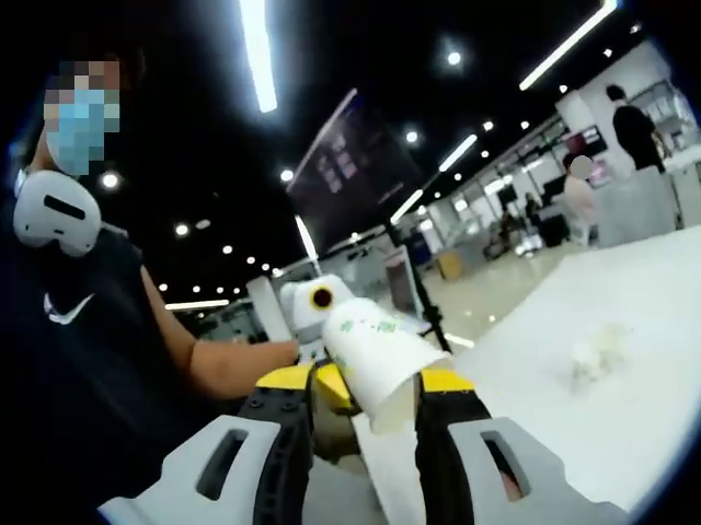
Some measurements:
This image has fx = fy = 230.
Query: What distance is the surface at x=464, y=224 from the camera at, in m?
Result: 5.117 m
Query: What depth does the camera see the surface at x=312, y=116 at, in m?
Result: 2.046 m
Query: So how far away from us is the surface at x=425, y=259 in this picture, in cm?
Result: 583.3 cm
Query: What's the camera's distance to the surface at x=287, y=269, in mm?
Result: 6293 mm
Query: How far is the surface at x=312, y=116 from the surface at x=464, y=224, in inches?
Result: 170.1 in
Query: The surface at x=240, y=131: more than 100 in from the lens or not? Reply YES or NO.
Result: NO
